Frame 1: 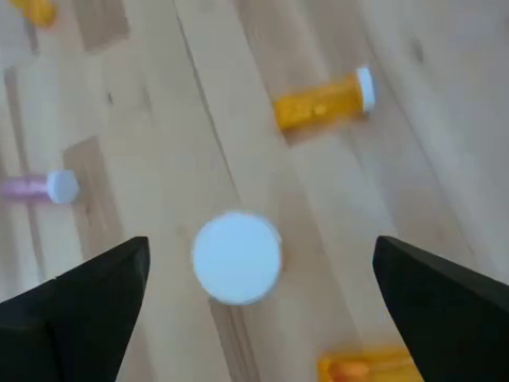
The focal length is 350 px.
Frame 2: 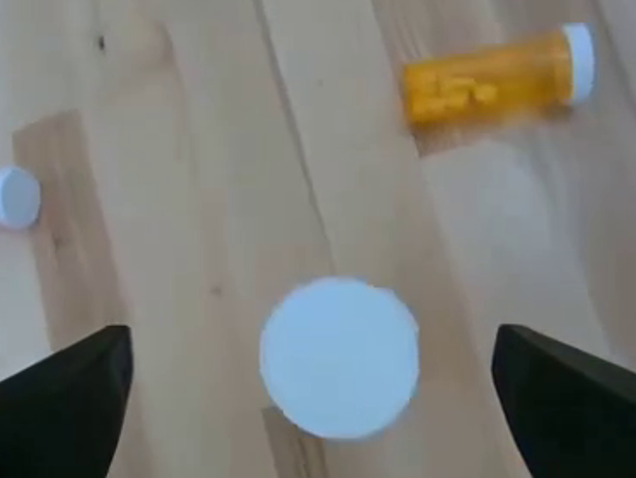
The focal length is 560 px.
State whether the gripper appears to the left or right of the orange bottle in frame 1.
Left
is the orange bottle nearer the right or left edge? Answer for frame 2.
Right
